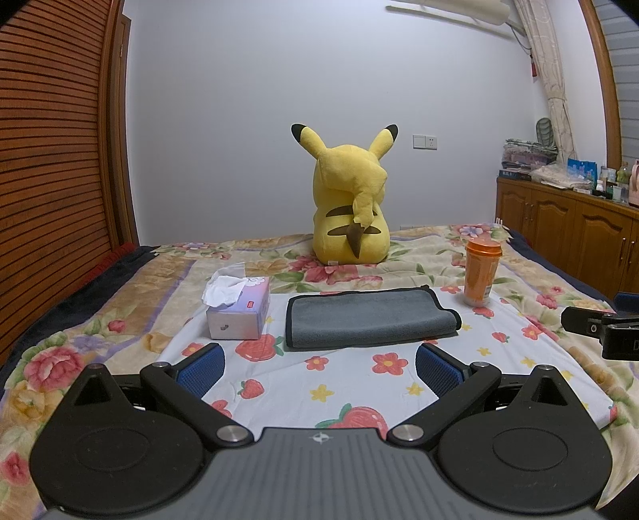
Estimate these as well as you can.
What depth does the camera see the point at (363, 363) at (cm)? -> 42.7
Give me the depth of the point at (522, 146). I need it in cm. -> 147.6
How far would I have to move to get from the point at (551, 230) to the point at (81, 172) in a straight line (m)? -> 2.136
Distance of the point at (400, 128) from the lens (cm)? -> 167.3
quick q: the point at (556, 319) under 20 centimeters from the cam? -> No.
